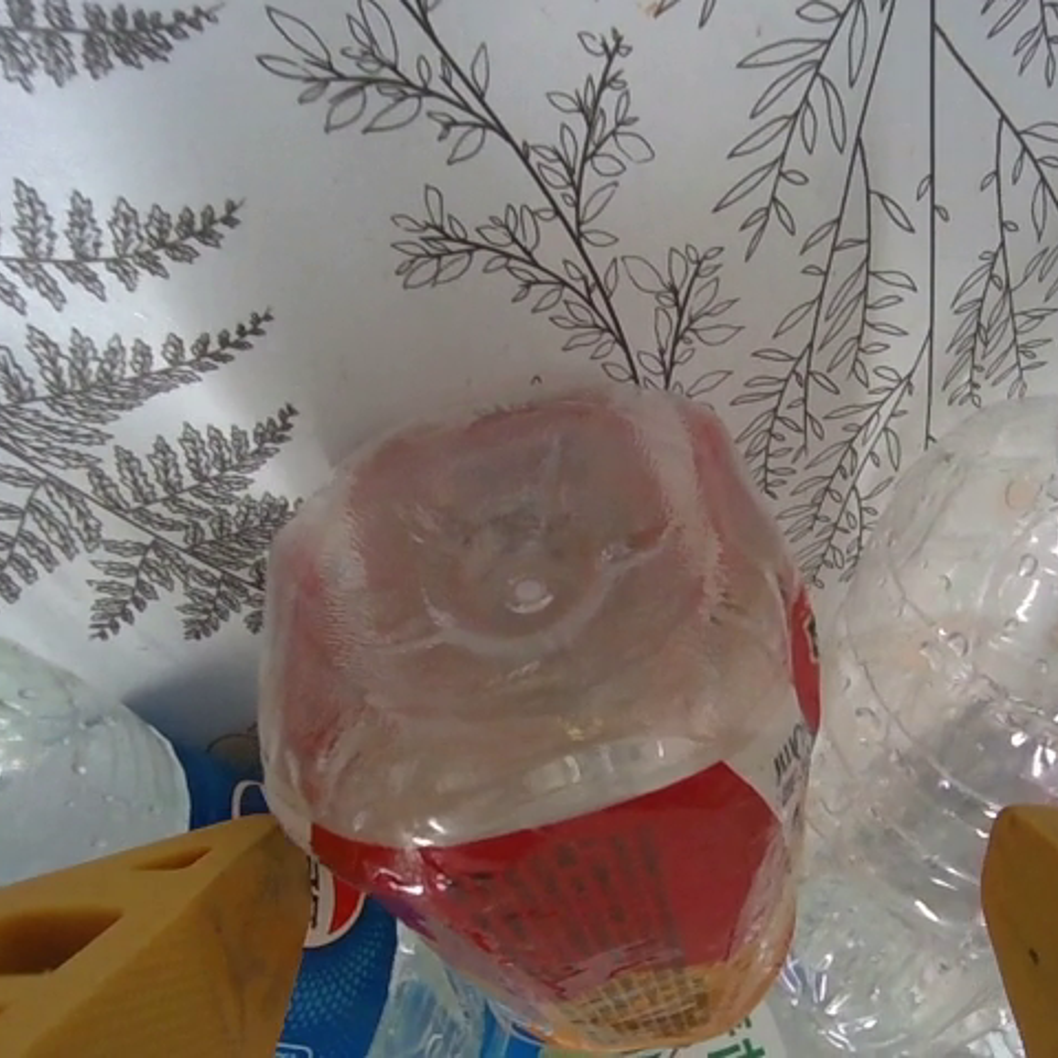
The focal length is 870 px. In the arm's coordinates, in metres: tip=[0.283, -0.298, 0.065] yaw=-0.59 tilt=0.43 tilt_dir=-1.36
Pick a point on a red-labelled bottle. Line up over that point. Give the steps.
Red-labelled bottle: pixel (538, 706)
Where the gripper would land: (645, 852)
Error right in the image ≈ -0.009 m
Error up in the image ≈ 0.022 m
Image right, in the arm's axes = (cos(yaw), sin(yaw)) = (cos(-0.59), sin(-0.59)) = (0.831, -0.556)
Image up, in the arm's axes = (-sin(yaw), cos(yaw)) = (0.556, 0.831)
Move = error right × image right + error up × image up = -0.009 × (0.831, -0.556) + 0.022 × (0.556, 0.831) = (0.005, 0.023) m
New position = tip + move = (0.283, -0.298) + (0.005, 0.023) = (0.288, -0.275) m
Distance to move = √(0.005² + 0.023²) = 0.024 m
Lined up already (within 0.02 m)? 0.024 ≥ 0.02, so no
